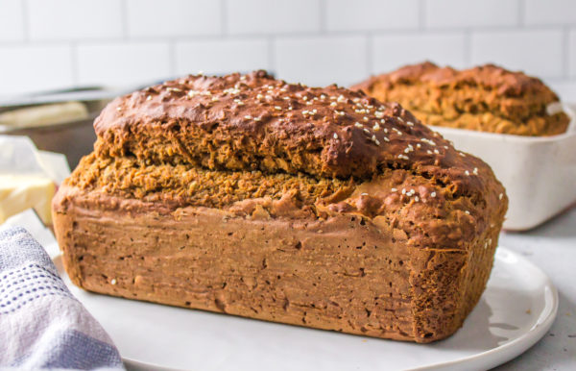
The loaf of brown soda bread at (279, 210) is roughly 12 cm across.
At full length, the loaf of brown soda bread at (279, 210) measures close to 22 cm.
